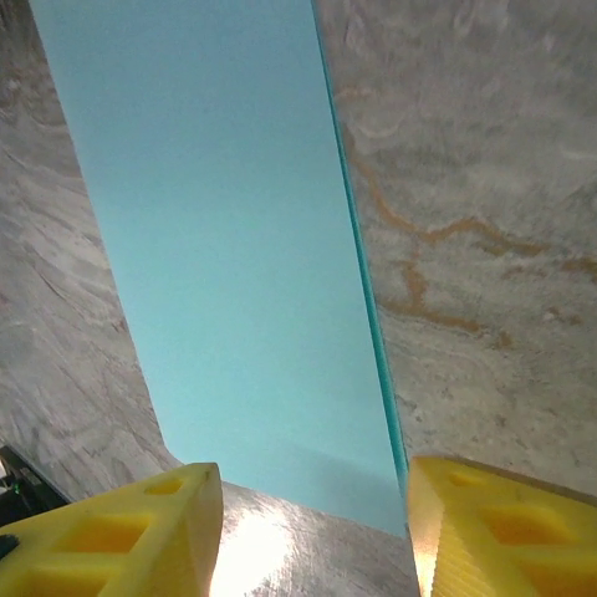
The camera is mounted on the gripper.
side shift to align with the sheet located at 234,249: 0.019 m to the left.
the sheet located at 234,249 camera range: 0.116 m.
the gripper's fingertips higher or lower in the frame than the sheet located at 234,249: Lower.
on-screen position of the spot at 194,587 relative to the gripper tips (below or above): Below.
